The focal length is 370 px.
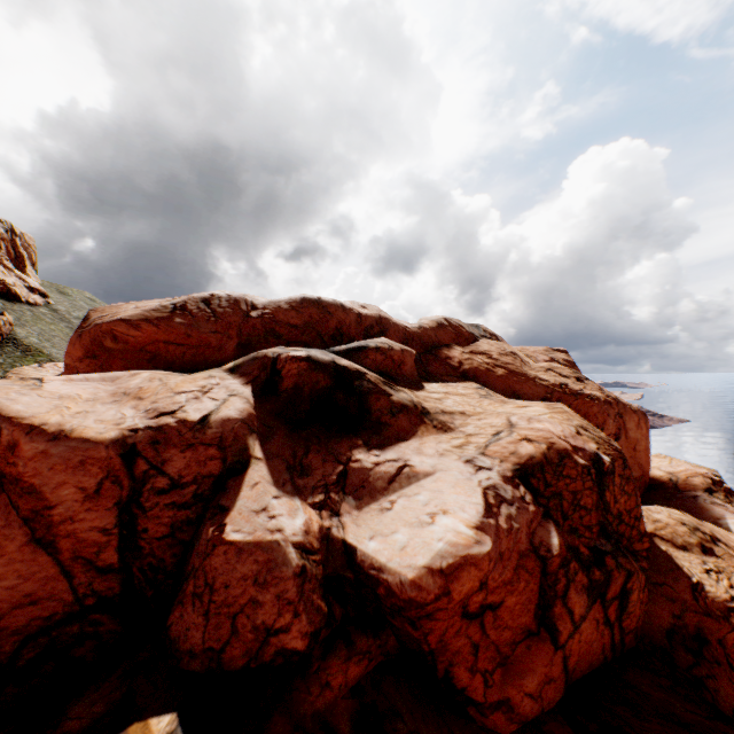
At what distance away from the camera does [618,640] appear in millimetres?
14695

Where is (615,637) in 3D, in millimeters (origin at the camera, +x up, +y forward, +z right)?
(-10688, 14523, 9826)

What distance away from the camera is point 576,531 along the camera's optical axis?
14367 millimetres

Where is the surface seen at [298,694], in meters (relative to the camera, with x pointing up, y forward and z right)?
(-9.25, 10.37, -1.93)

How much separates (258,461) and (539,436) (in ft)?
41.8

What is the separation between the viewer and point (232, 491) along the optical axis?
46.1 ft

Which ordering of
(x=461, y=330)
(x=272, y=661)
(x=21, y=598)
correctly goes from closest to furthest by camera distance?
(x=272, y=661) < (x=21, y=598) < (x=461, y=330)

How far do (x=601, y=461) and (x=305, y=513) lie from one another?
13307 millimetres

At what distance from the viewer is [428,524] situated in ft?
42.1

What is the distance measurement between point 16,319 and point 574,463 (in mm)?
72975

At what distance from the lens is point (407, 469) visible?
52.6 feet

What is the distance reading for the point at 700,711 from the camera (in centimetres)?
1285

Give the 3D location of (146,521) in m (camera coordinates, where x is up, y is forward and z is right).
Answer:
(-5.72, 13.60, -8.18)

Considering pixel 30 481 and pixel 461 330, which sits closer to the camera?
pixel 30 481

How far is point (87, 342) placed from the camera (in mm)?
22781

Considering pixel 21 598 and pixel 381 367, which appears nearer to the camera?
pixel 21 598

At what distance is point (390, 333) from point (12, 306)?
65.3m

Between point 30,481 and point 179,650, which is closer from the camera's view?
point 179,650

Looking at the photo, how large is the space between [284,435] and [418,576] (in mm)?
8993

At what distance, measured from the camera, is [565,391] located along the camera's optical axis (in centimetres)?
2972

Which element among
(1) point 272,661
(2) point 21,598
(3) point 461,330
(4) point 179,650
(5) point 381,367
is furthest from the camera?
(3) point 461,330

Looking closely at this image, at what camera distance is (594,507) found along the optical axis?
49.2 feet

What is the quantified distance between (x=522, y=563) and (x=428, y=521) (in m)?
3.60
